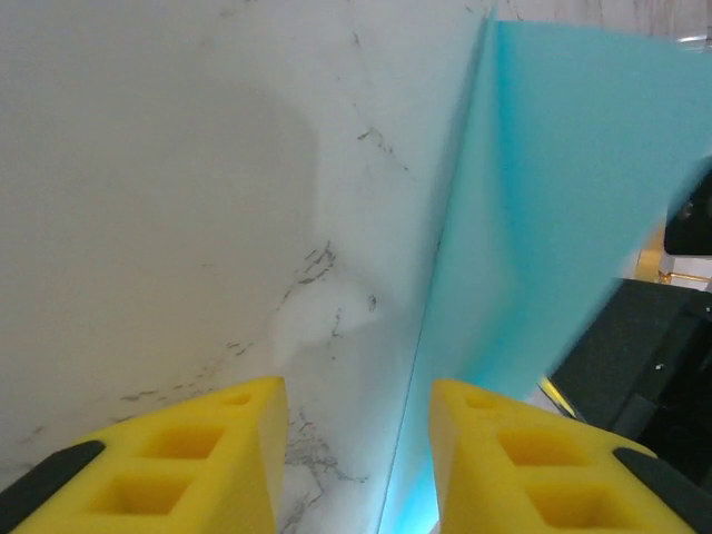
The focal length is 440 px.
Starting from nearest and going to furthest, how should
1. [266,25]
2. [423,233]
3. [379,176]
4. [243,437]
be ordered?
[243,437] < [266,25] < [379,176] < [423,233]

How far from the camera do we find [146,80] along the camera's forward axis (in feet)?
0.239

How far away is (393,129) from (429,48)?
1.18 inches

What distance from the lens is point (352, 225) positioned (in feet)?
0.386

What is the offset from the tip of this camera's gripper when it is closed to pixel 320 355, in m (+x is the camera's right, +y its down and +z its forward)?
(-0.010, -0.006, 0.021)

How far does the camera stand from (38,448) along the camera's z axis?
0.070m

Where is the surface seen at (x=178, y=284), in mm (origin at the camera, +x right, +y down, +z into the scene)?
(-34, 4, 83)

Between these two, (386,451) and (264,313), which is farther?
(386,451)

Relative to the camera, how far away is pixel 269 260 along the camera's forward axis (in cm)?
9.9

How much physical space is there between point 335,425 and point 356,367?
0.018 metres

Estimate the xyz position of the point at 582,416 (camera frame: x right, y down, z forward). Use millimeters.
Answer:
(78, 52, 148)

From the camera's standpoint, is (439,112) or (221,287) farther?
(439,112)

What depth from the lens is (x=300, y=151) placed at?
10.0cm

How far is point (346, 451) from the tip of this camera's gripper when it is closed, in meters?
0.046

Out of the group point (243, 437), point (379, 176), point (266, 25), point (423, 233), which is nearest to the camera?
point (243, 437)

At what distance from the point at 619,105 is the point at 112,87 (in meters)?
0.123

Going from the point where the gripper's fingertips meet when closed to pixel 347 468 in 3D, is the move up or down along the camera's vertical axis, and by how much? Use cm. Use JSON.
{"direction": "down", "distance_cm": 3.3}

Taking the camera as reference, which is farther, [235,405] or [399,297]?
[399,297]

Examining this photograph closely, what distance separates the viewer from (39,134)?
6.3 centimetres

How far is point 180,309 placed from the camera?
0.277 feet

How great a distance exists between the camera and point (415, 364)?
0.153m

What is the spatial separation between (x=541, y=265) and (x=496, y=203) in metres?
0.025

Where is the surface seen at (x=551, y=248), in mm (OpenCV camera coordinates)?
(57, -5, 126)

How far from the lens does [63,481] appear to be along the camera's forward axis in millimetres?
55

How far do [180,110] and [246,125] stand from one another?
1.4 cm

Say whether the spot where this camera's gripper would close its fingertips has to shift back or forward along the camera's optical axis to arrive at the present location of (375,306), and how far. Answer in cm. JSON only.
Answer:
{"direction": "forward", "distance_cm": 3.6}
